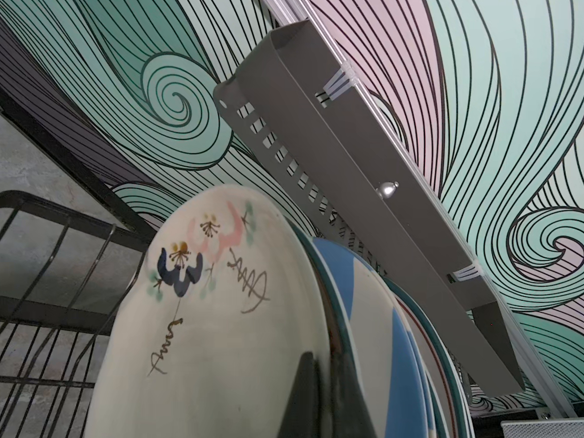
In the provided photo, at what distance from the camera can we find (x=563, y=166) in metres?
0.301

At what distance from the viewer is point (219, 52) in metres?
0.342

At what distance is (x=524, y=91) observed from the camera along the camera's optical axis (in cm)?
27.4

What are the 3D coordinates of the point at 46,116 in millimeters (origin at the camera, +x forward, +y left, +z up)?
(453, 345, 137)

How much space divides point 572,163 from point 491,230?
11.1 cm

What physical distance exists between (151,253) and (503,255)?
41.6 centimetres

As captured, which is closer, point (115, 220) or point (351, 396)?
point (351, 396)

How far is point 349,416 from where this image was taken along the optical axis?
0.072 m

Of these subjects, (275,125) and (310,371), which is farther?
(275,125)

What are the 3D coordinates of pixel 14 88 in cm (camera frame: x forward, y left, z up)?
(43.8, 37.6, 16.9)

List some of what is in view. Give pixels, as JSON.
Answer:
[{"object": "blue-and-cream striped plate", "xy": [371, 327]}, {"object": "flowered plate", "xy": [218, 351]}]

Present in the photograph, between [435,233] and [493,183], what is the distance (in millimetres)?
87

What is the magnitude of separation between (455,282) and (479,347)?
4.75 inches

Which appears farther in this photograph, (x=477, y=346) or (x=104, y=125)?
(x=104, y=125)

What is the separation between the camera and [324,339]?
92mm

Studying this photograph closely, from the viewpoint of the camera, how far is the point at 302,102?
0.191 meters

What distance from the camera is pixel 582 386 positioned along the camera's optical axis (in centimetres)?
47.4

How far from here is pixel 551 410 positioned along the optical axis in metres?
0.495
